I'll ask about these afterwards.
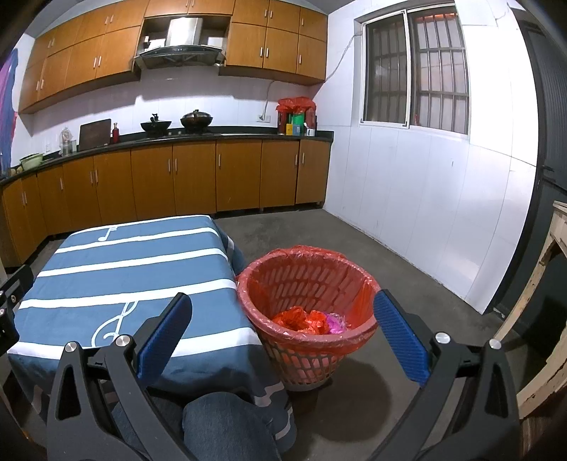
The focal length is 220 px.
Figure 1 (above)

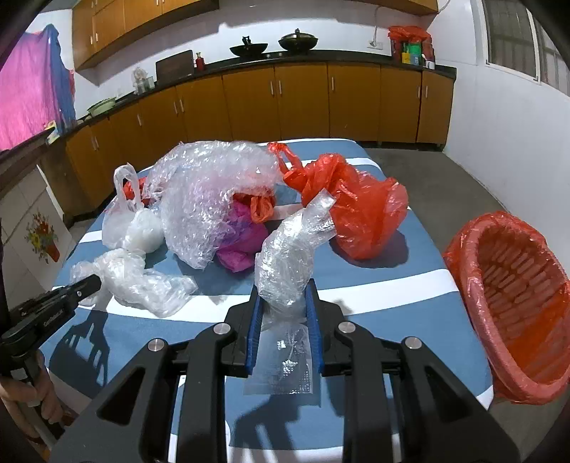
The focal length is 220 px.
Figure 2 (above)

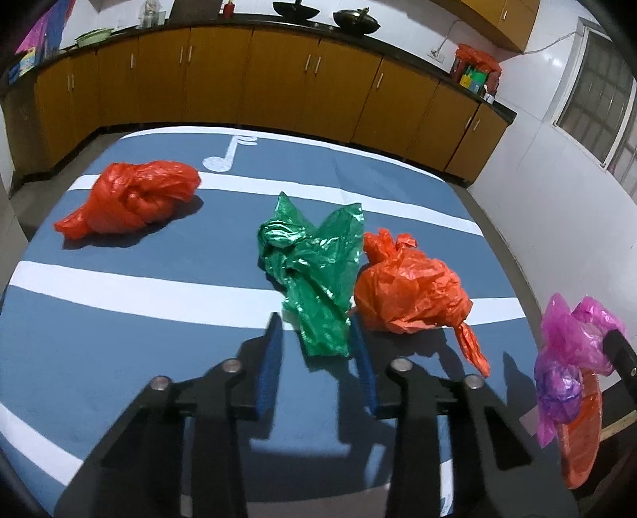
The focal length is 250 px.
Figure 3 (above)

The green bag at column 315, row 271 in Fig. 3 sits 0.4 feet from the camera.
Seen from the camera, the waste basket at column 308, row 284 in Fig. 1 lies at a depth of 1.8 feet.
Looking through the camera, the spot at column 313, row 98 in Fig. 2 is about 4.6 feet away.
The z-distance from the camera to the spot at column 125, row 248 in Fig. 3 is 0.5 feet.
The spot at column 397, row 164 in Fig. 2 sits 4.8 feet from the camera.
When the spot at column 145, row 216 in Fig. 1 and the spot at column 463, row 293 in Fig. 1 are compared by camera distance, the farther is the spot at column 145, row 216 in Fig. 1.
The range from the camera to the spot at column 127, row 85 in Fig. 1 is 4.8 feet.
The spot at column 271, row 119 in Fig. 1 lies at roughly 7.7 feet from the camera.
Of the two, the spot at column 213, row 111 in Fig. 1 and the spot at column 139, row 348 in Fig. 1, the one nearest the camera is the spot at column 139, row 348 in Fig. 1.
